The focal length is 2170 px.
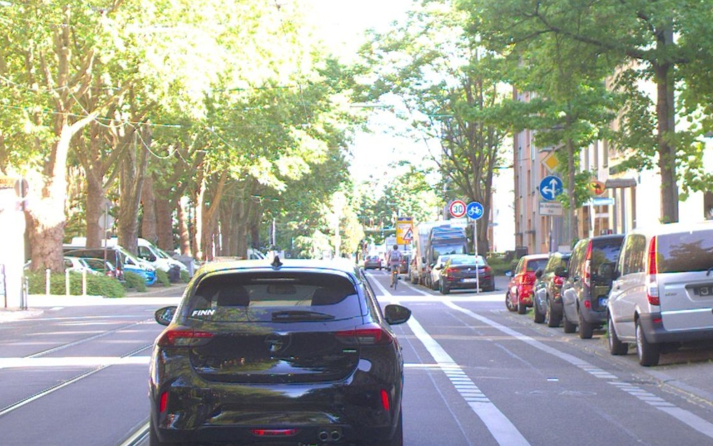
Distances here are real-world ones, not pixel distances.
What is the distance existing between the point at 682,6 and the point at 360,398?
20.5 meters

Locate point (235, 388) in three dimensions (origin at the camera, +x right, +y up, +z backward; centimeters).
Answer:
(-77, -104, -1375)

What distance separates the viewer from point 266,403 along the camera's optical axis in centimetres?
1359

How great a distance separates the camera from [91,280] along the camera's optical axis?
75401 mm

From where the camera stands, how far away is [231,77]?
255 ft

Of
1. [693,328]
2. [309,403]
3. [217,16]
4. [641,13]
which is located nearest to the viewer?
[309,403]

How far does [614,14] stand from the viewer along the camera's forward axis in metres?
35.7

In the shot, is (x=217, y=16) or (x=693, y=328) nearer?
(x=693, y=328)

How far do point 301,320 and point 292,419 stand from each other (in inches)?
24.6

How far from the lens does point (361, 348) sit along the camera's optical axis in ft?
44.9

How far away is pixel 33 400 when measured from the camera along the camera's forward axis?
22.9 metres

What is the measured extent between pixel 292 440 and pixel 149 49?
6257 cm

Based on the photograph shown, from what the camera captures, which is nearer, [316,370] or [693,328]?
[316,370]

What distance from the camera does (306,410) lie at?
1358 cm

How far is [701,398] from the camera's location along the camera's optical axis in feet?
77.9

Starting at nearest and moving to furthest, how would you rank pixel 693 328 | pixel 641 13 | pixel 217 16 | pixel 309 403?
pixel 309 403 < pixel 693 328 < pixel 641 13 < pixel 217 16

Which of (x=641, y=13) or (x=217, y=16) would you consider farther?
(x=217, y=16)

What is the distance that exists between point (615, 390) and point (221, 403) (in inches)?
463

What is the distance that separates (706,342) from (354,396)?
15.2 meters

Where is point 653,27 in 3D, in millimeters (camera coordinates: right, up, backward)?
(4515, 2948, -33068)

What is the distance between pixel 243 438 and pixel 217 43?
210ft

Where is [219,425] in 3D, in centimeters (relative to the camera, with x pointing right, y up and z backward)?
(-86, -126, -1365)

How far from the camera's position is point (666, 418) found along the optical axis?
809 inches
